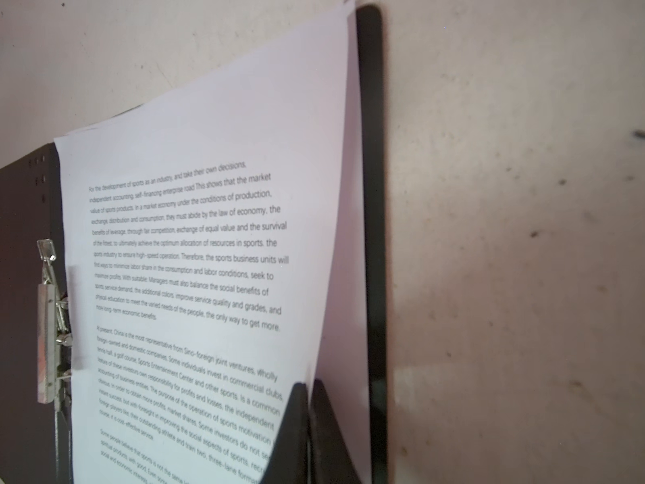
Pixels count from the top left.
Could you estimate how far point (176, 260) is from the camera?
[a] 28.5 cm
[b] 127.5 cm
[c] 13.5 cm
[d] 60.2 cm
c
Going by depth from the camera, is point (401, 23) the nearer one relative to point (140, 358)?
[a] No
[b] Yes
b
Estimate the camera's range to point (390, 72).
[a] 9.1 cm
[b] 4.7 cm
a
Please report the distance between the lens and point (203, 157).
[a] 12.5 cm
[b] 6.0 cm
a
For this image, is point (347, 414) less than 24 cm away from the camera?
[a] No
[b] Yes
b
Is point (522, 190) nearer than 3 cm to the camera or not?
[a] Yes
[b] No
b
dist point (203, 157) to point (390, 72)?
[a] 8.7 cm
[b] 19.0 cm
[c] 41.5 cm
a
